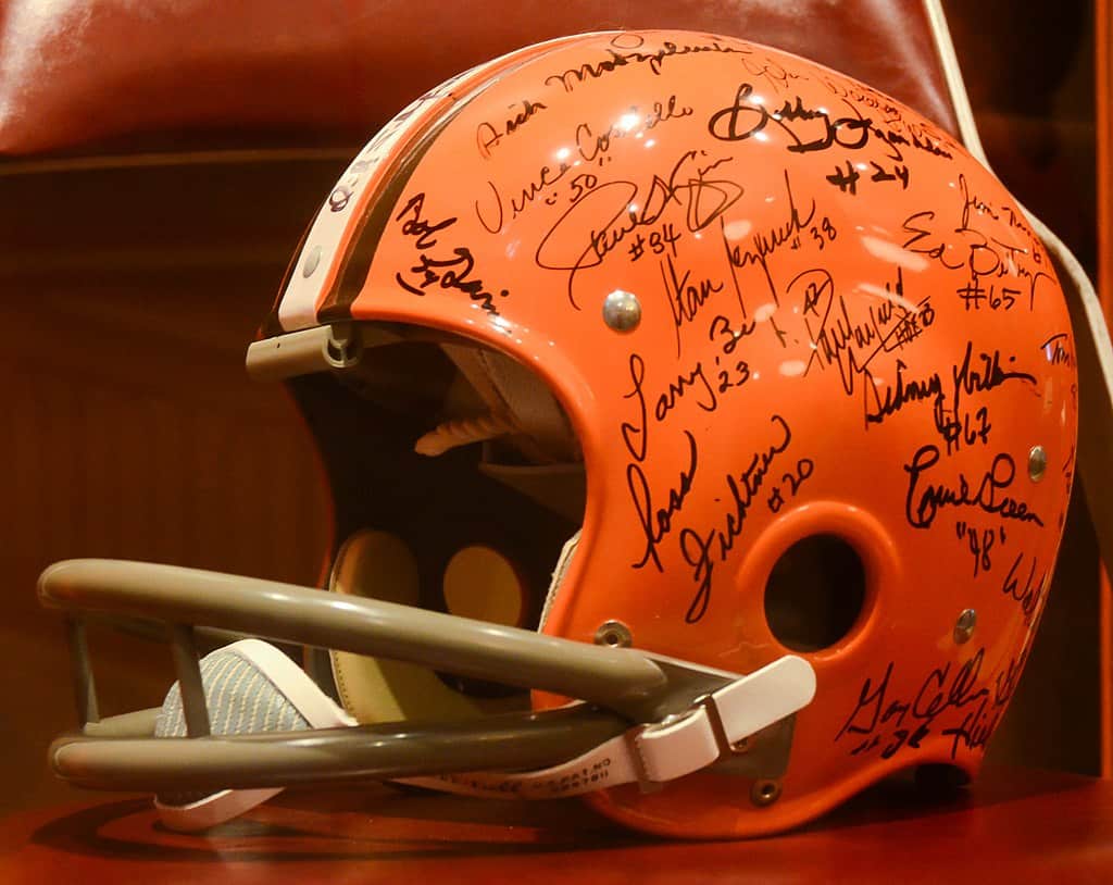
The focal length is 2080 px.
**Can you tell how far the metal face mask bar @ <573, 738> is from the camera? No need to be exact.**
Roughly 622 mm

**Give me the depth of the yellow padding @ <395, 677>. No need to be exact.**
Roughly 739 mm

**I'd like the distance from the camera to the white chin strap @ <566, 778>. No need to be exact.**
Roughly 635 mm

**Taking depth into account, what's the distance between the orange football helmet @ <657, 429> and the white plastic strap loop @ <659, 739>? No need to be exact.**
Roughly 93 mm

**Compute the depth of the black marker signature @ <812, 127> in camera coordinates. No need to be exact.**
Roughly 671 mm

